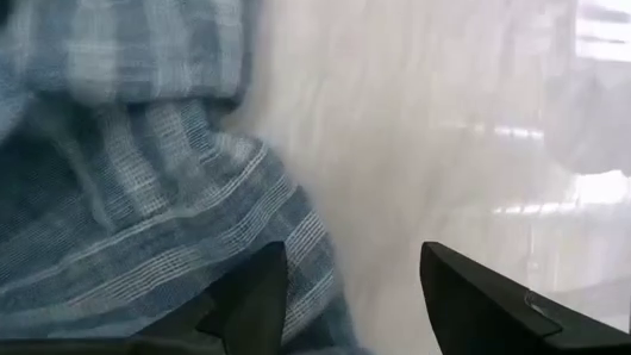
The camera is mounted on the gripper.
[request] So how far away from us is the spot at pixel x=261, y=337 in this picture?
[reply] Roughly 7.7 centimeters.
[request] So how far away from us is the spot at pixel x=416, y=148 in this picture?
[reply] Roughly 13.1 centimeters.
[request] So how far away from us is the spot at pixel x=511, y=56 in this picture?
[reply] Roughly 13.7 centimeters.
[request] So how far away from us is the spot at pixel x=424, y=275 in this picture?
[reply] Roughly 10.2 centimeters.
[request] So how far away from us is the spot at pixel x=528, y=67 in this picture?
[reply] Roughly 13.9 centimeters.
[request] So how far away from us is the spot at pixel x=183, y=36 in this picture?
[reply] Roughly 10.7 centimeters.
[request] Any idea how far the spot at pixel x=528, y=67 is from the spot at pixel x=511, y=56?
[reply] Roughly 0.8 centimeters.
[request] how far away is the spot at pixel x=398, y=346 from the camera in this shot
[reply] Roughly 13.2 centimeters.
